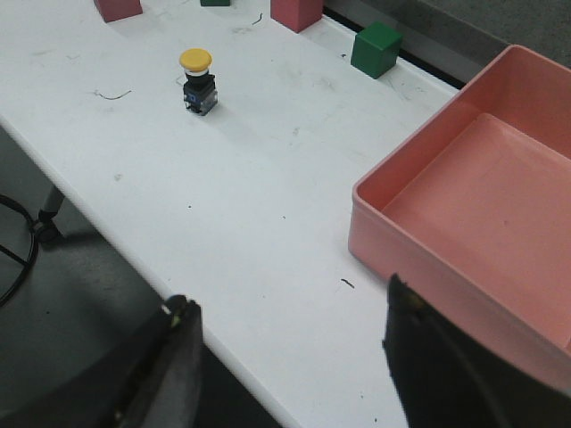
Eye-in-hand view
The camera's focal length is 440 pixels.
> Need depth of the spot at pixel <282, 359> from the camera. Reply in plain English.
It's roughly 15.9 inches from the lens.
> Where along the depth axis is the spot at pixel <566, 35>, counting from the camera? Reply in plain English.
That's 21.6 inches.
> Judge whether the spot at pixel <223, 178> lies more than 10 inches away from the camera. (Y/N)
Y
> the depth at the spot at pixel <430, 143>? Reply in plain English.
It's roughly 19.2 inches from the lens.
